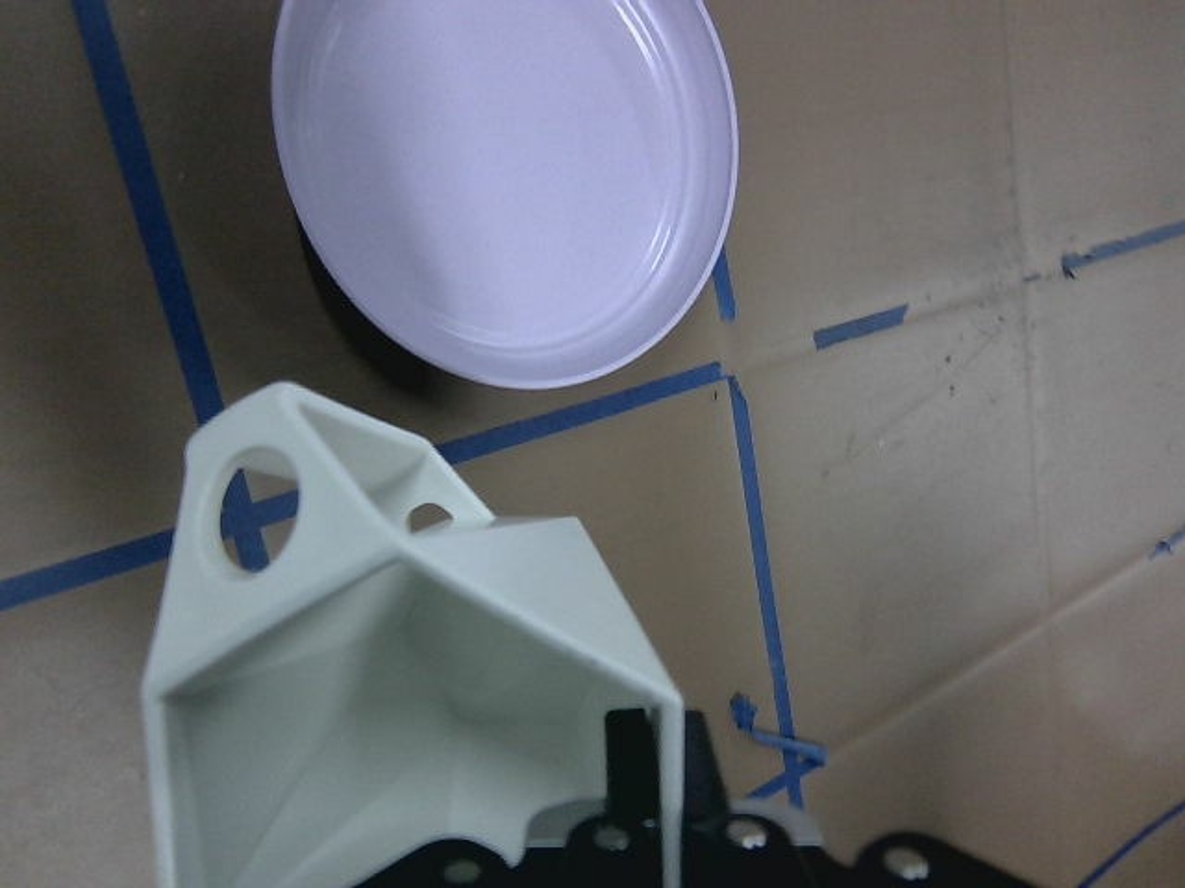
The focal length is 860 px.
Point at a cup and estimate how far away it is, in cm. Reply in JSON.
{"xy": [397, 703], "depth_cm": 21.9}
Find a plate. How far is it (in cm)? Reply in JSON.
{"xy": [502, 176], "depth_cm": 35.3}
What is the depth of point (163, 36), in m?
0.287
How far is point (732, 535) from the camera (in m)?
0.445
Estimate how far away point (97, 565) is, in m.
0.298
